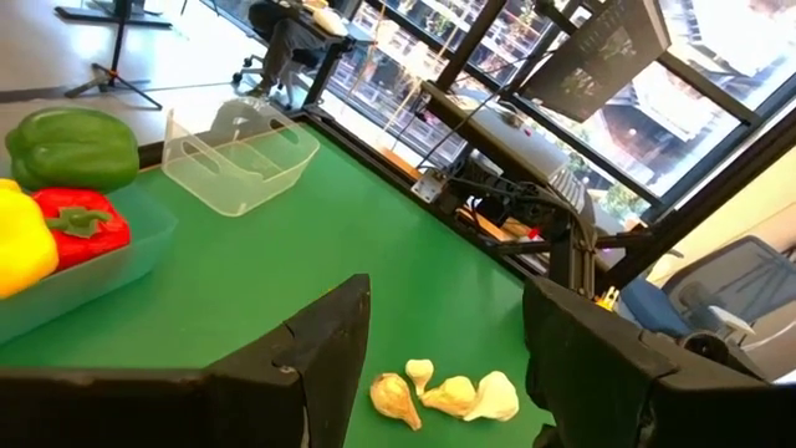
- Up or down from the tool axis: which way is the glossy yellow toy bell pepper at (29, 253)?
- Down
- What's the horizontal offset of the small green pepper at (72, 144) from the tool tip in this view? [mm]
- Left by 281 millimetres
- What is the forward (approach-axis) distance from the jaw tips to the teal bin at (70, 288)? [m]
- 0.18 metres
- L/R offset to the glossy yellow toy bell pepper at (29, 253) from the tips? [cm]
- Left by 24 centimetres
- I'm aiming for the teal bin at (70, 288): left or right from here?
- Left
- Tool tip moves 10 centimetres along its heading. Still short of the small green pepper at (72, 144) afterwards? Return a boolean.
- True
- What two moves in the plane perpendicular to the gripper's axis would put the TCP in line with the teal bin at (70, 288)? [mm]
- Left by 271 millimetres; down by 95 millimetres
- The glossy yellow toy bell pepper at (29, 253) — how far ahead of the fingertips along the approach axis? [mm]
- 123 millimetres
